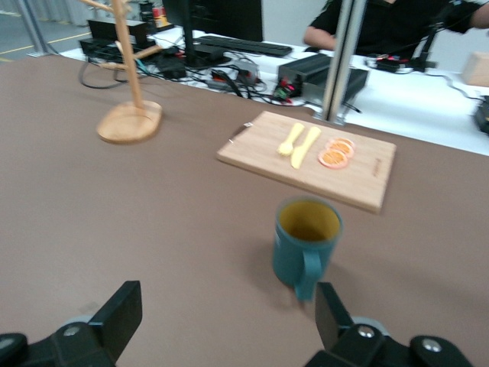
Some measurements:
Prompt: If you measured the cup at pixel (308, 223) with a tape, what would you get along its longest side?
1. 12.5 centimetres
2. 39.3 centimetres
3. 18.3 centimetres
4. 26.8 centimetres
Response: 1. 12.5 centimetres

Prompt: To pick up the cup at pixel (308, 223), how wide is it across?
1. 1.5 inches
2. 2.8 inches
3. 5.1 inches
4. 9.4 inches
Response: 2. 2.8 inches

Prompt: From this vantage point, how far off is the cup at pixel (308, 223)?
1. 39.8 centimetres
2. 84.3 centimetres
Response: 1. 39.8 centimetres

